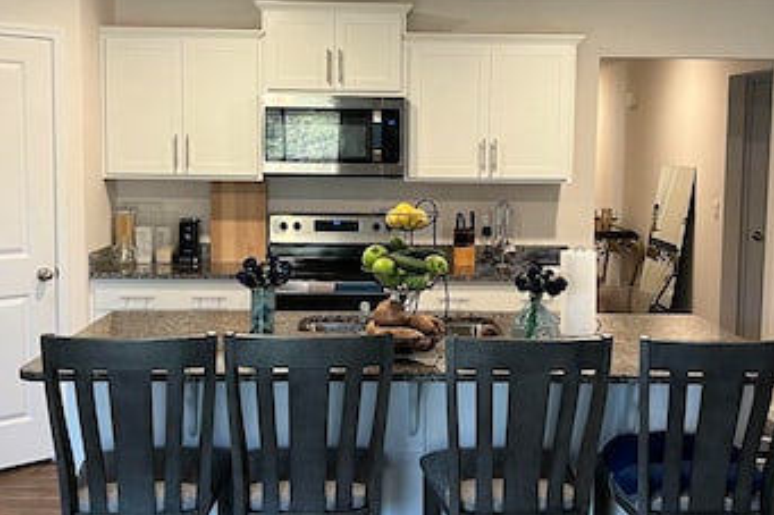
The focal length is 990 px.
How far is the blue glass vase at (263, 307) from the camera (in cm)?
308.0
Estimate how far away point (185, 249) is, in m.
5.203
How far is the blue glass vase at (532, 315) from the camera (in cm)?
305.7
